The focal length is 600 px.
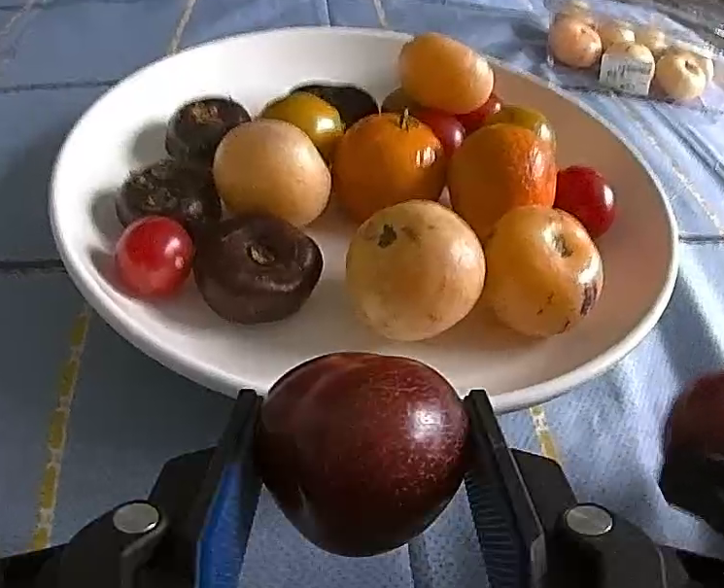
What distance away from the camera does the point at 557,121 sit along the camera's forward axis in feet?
0.965

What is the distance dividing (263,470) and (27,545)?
9.5 centimetres

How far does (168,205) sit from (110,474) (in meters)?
0.096

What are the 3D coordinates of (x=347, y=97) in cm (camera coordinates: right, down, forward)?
(-0.7, -9.4, 27.7)

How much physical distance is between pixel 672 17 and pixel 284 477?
446 mm

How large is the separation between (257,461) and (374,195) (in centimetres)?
13.9

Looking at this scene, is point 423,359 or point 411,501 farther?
point 423,359

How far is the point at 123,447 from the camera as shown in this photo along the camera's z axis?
0.172 meters

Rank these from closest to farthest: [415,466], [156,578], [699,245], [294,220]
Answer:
1. [156,578]
2. [415,466]
3. [294,220]
4. [699,245]

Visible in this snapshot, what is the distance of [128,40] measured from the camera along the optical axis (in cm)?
37.8

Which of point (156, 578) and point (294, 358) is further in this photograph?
point (294, 358)

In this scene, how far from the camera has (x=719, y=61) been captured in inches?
14.64

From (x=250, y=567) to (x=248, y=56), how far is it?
25.5 centimetres

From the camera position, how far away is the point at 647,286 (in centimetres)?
20.1

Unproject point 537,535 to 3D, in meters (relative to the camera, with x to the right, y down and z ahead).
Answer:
(0.025, 0.035, 0.078)

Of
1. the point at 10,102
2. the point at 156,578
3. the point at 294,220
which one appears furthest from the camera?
the point at 10,102

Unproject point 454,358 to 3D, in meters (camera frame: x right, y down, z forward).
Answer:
(0.031, 0.022, 0.198)

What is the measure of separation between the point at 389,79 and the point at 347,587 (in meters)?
0.268

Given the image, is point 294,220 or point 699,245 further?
point 699,245

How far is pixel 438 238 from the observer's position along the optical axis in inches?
7.05

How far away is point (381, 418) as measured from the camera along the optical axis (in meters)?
0.099

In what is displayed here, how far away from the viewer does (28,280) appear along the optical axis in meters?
0.213

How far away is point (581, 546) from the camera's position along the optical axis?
74 mm
